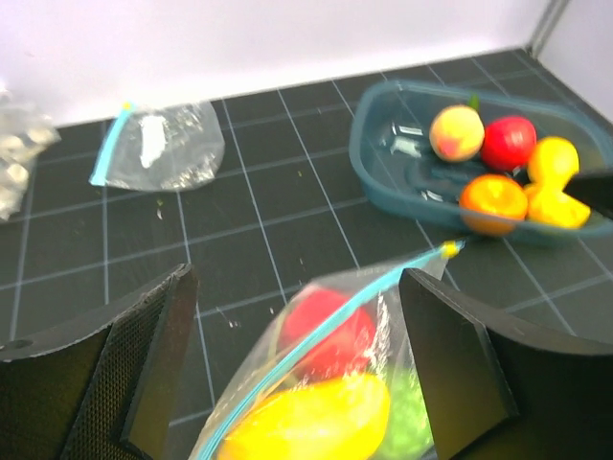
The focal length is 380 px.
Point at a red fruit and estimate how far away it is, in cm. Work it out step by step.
Location: (510, 141)
Edge pixels: (485, 138), (532, 148)
Size in the image = √((532 - 485)² + (148 - 138)²) = 48 px
Physical size ≈ 6.6 cm
Distance = focal length · physical size / size in the image = 380 · 6.6 / 48 = 52.2 cm
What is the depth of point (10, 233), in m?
0.50
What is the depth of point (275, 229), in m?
0.52
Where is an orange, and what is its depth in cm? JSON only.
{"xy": [494, 195], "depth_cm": 48.5}
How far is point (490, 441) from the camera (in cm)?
8.1
